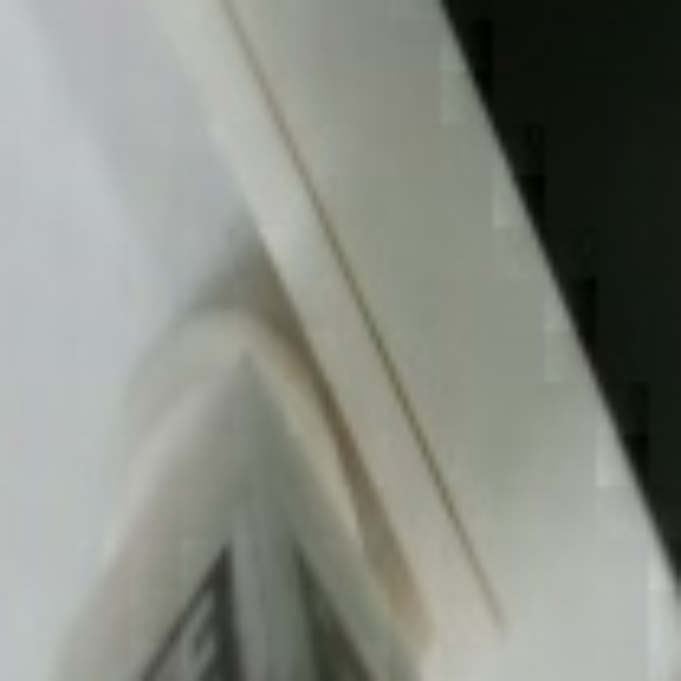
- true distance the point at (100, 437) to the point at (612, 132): 8.2 centimetres
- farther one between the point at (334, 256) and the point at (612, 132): the point at (612, 132)
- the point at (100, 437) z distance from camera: 15.0 centimetres
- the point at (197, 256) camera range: 14.9 centimetres
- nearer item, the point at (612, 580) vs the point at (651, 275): the point at (612, 580)
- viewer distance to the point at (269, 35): 12.1 centimetres
